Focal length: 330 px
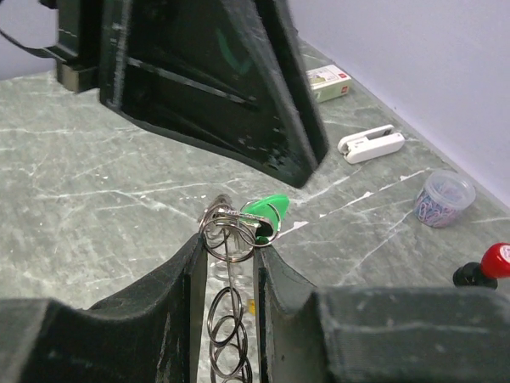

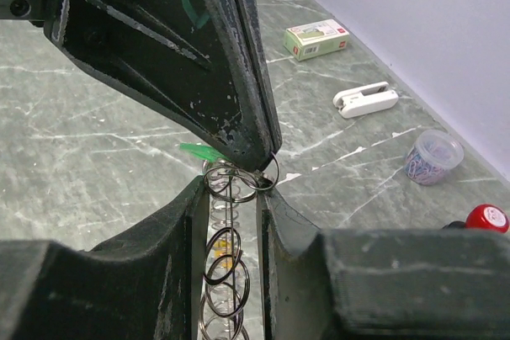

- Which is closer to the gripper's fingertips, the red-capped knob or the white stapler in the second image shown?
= red-capped knob
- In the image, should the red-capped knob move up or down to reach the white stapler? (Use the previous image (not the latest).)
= up
